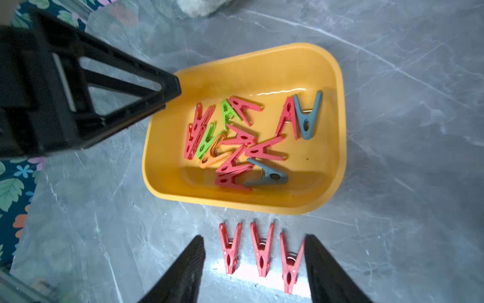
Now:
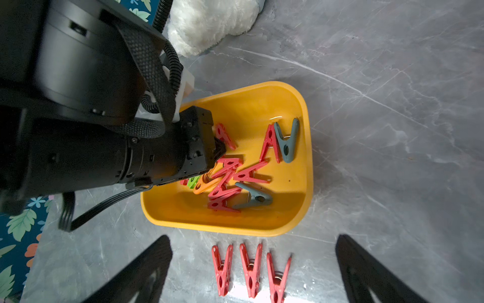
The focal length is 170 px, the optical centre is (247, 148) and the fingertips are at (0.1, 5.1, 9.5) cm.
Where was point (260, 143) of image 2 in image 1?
[276, 117]
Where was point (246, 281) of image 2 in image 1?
[257, 260]
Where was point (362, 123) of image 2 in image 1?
[393, 100]
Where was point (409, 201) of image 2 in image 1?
[441, 185]
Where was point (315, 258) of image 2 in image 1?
[332, 240]
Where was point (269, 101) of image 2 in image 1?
[290, 69]
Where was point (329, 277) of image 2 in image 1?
[347, 259]
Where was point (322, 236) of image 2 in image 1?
[341, 217]
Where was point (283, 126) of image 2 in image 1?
[303, 99]
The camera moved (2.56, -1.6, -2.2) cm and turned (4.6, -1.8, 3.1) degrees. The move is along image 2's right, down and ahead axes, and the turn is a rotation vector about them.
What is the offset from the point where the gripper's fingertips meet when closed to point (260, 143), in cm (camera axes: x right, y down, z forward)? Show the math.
Match in image 1: (276, 117)
Lens distortion: small
Corrected for the turn = (276, 117) rotated by (-4.6, 1.8, -3.1) degrees = (280, 129)
Disparity in x = 280 - 260 = 20 px
Pixels from centre = 280 - 247 = 33 px
Depth = (focal length * move right - pixels from centre * move ahead) / disparity = (170 * 2.56 - 33 * (-2.2)) / 20 = (435.2 - (-72.6)) / 20 = 507.8 / 20 = 25.4 cm
Right of the camera ~ 1.9 cm
Down from the camera ~ -0.6 cm
Offset = (right, down, depth) - fingertips = (1.9, -0.6, 25.4) - (0.1, 5.1, 9.5) = (1.8, -5.7, 15.9) cm
Would the fingertips close on that exact spot? no
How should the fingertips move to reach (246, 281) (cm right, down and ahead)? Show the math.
Match in image 1: (257, 260)
Lens distortion: small
Corrected for the turn = (257, 260) rotated by (-4.6, 1.8, -3.1) degrees = (270, 280)
Disparity in x = 270 - 246 = 24 px
Pixels from centre = 270 - 247 = 23 px
Depth = (focal length * move right - pixels from centre * move ahead) / disparity = (170 * 2.56 - 23 * (-2.2)) / 24 = (435.2 - (-50.6)) / 24 = 485.8 / 24 = 20.2 cm
Right of the camera ~ -0.1 cm
Down from the camera ~ 14.8 cm
Offset = (right, down, depth) - fingertips = (-0.1, 14.8, 20.2) - (0.1, 5.1, 9.5) = (-0.2, 9.7, 10.7) cm
Would the fingertips close on that exact spot? no
